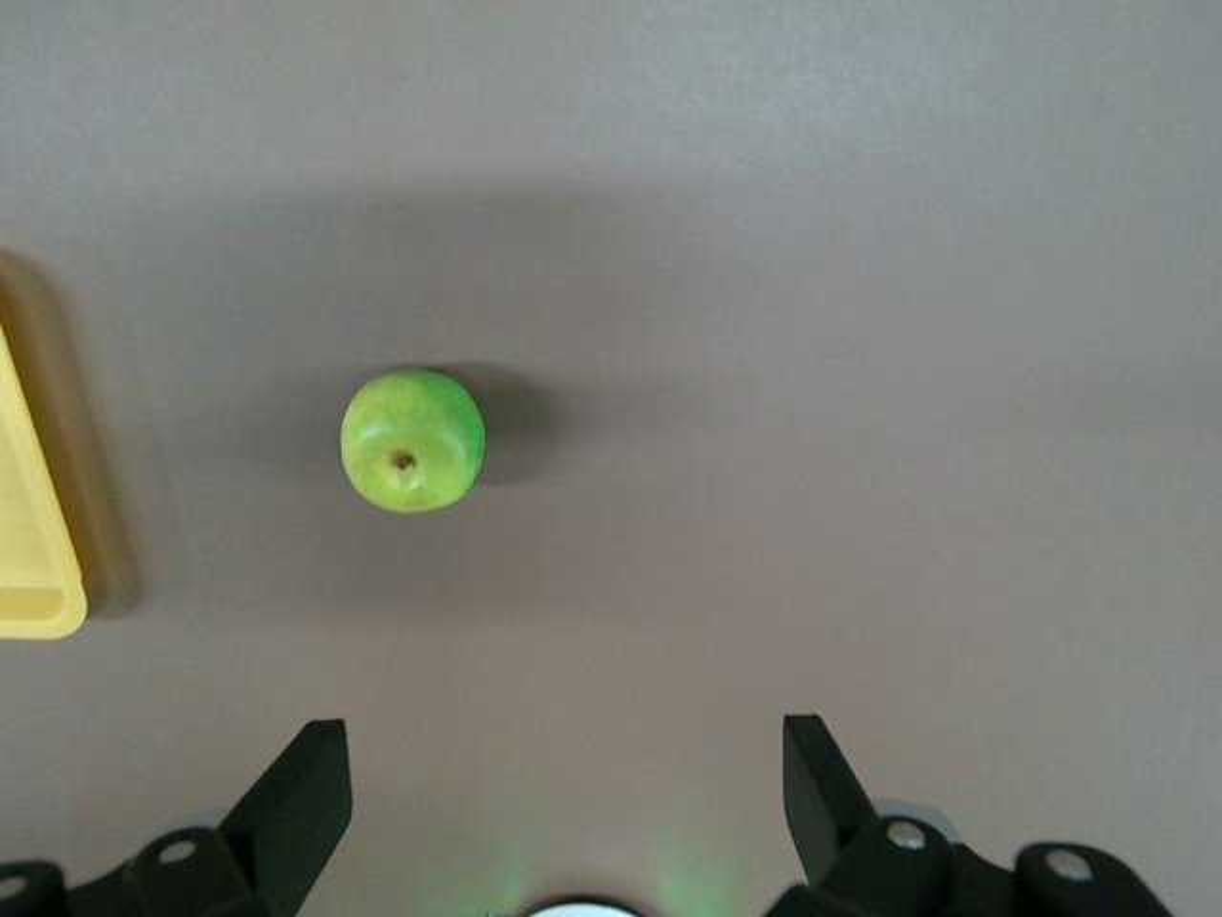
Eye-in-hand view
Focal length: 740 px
Operator: Give your best guess for how wide the apple is. Give it in cm.
Robot: 8.0 cm
Operator: Could you work out the distance between the apple at (411, 440) and the tray at (33, 556) (cm)?
Robot: 33.3 cm
Operator: closer to camera: the tray or the apple?
Robot: the apple
